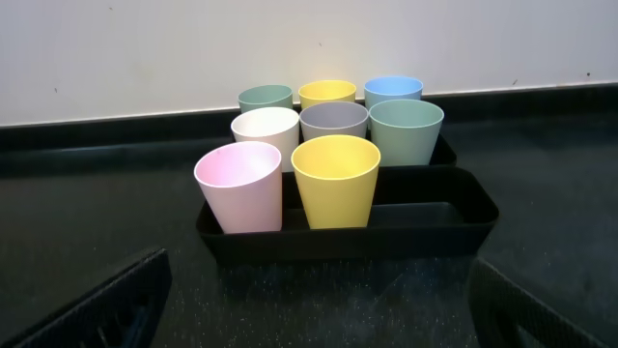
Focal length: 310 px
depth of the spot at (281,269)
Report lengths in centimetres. About 28.5 cm
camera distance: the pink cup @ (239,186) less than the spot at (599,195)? Yes
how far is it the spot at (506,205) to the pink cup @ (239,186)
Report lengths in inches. About 10.8 in
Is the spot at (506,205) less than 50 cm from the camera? Yes
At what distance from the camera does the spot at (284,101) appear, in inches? About 15.8 in
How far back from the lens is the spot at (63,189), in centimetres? About 43.1 cm
